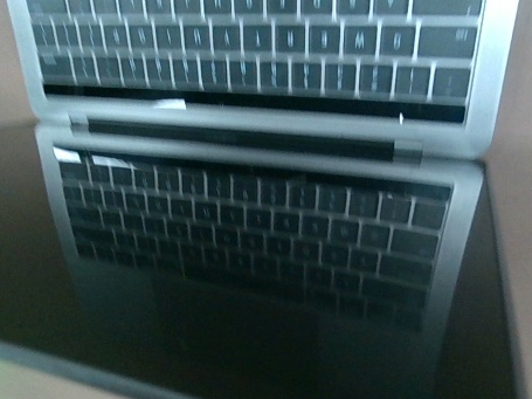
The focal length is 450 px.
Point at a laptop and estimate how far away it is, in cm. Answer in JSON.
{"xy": [264, 131], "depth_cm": 26.2}
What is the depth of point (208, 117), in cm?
26.9
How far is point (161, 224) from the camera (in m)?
0.23
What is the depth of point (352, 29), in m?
0.22
